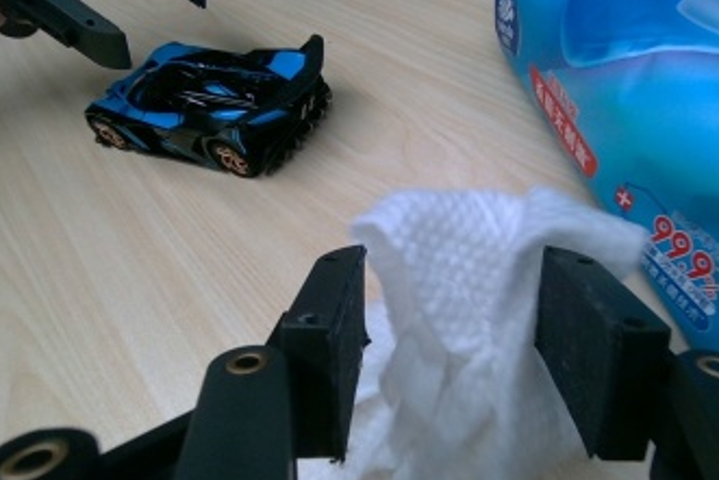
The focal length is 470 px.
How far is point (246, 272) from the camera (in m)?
0.19
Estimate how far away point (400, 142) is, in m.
0.21
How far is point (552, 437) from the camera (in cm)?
10.2
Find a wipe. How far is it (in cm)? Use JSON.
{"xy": [461, 424], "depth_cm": 9.9}
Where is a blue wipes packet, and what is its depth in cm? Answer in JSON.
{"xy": [696, 85], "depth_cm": 11.4}
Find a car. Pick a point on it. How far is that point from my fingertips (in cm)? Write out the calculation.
Where the fingertips would meet: at (443, 275), depth ≈ 11.2 cm
Car: at (218, 109), depth ≈ 21.4 cm
Ahead = object depth − fingertip depth = 21.4 − 11.2 = 10.2 cm
Right of the fingertips ≈ -9.4 cm
Down from the fingertips ≈ -6.9 cm
Distance = √(ahead² + right² + down²) = √(10.2² + (-9.4)² + (-6.9)²) = 15.5 cm
